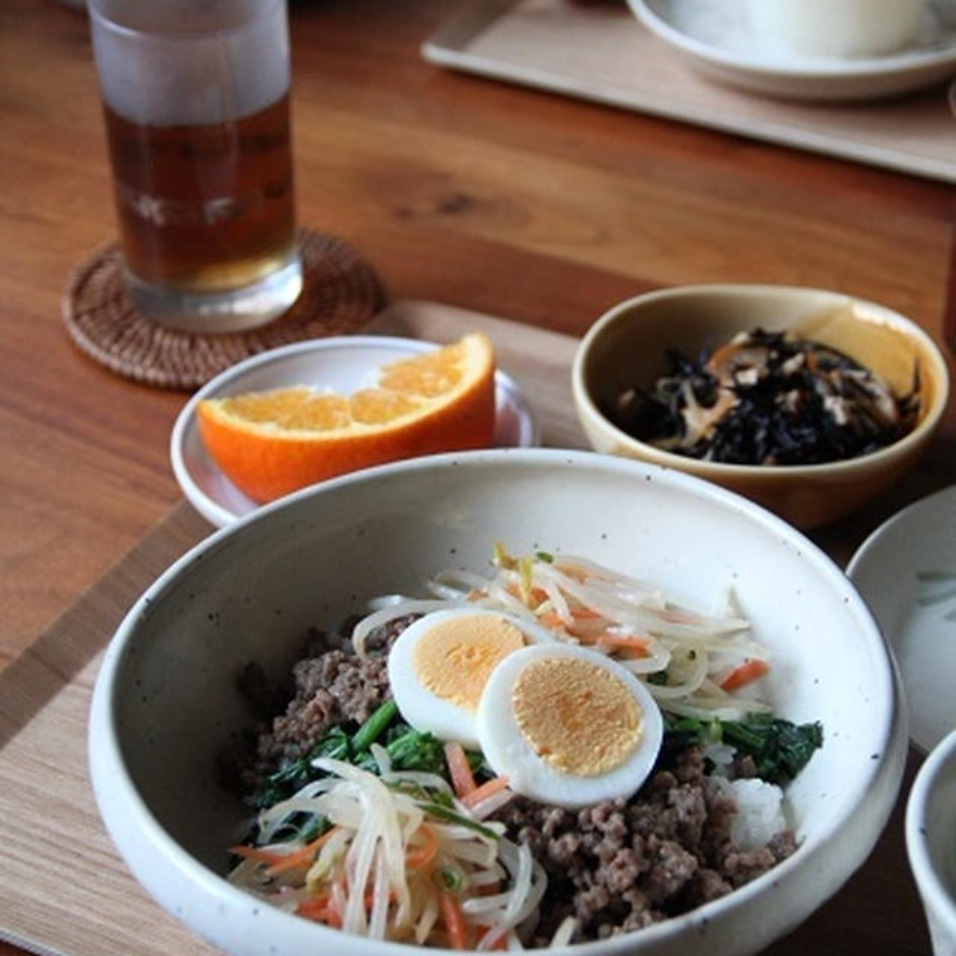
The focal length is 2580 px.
Q: Work out whether the halved boiled egg near 568,725 or the woven rattan coaster is the more distant one.
A: the woven rattan coaster
Q: How much is the distance from the white plate near 311,369 to the orange wedge near 353,423?
A: 6.2 centimeters
Q: What's the as-the-crow-flies distance from the woven rattan coaster near 209,354 to the halved boiled egg near 568,725?
A: 25.3 centimeters
